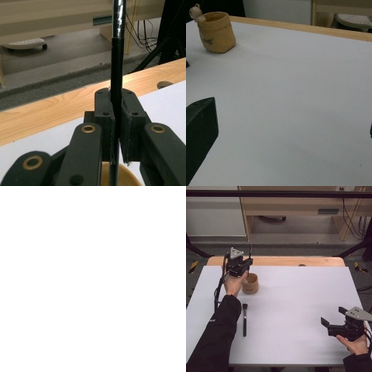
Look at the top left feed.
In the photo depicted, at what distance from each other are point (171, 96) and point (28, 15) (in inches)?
43.50

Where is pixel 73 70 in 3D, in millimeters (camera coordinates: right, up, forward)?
(-173, 202, 1489)

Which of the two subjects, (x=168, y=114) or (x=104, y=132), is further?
(x=168, y=114)

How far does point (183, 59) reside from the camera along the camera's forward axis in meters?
0.49

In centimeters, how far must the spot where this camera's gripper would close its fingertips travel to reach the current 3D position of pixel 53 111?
24.8

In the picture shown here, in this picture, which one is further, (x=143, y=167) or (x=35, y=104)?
(x=35, y=104)

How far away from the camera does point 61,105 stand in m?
0.35

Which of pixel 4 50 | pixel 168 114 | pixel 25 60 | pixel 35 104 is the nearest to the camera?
pixel 168 114

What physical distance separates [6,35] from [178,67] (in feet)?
3.65

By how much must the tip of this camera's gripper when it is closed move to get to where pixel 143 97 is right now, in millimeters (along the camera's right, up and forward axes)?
(92, -3, 230)

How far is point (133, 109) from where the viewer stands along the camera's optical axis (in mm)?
84

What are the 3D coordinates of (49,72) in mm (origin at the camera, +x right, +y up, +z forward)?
(-377, 178, 1463)

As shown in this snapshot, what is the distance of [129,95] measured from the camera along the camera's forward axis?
0.10 m

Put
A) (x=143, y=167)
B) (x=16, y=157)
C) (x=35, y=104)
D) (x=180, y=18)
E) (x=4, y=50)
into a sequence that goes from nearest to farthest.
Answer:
(x=143, y=167) < (x=16, y=157) < (x=35, y=104) < (x=180, y=18) < (x=4, y=50)

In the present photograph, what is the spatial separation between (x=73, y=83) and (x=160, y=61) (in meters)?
0.80

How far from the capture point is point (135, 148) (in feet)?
0.27

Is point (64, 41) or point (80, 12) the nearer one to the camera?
point (80, 12)

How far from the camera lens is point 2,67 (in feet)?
4.98

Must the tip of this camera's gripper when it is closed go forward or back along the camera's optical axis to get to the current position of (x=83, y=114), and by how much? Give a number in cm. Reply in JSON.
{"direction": "forward", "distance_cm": 22.4}

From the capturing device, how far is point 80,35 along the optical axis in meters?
2.01

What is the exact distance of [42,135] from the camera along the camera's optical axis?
27.8cm

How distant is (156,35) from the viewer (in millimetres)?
1904

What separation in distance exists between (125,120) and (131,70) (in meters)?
1.48

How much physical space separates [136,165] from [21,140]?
7.15 inches

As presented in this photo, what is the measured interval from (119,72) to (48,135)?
0.22m

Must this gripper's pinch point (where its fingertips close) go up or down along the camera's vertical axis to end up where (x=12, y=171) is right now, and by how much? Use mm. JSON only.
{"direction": "down", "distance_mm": 18}

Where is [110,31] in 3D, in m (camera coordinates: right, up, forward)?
(0.190, 0.667, 1.813)
